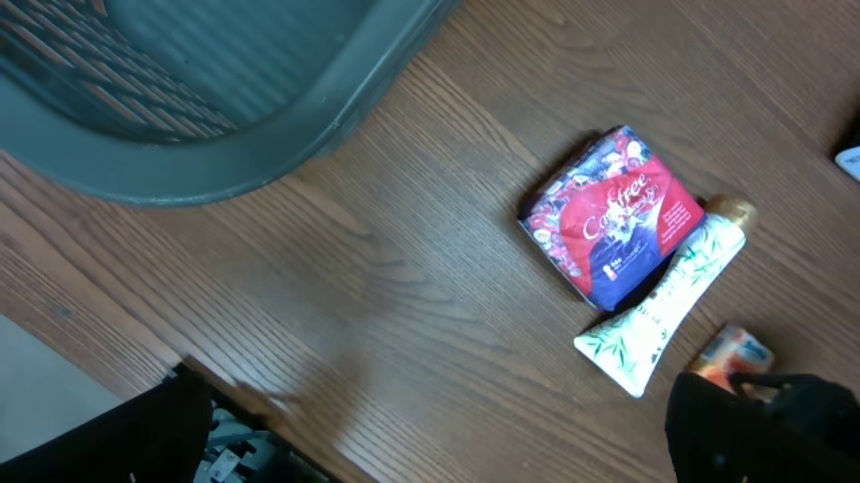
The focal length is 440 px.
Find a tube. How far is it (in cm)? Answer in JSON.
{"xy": [625, 342], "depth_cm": 40.1}
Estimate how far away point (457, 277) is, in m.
0.425
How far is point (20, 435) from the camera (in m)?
0.383
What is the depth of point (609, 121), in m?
0.436
